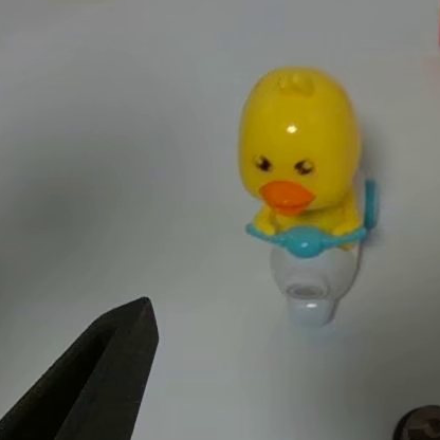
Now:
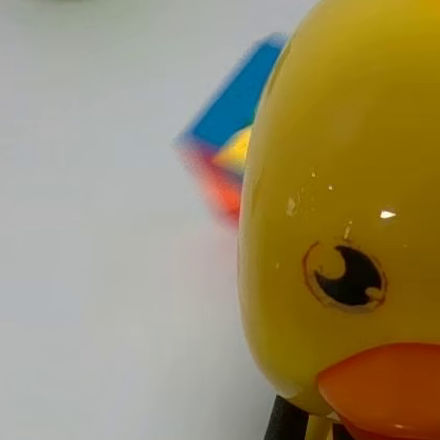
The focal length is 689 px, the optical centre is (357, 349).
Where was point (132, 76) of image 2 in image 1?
out of view
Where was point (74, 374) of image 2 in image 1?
hidden
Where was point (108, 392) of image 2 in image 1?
hidden
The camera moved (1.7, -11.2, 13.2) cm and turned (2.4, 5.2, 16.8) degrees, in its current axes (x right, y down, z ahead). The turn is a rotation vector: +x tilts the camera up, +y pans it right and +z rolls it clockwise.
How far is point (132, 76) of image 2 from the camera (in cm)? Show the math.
Same point in image 1: out of view, so can't triangulate
Depth ~ 33.7 cm
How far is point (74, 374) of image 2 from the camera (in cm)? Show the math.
Same point in image 1: hidden, so can't triangulate
Depth ~ 27.4 cm
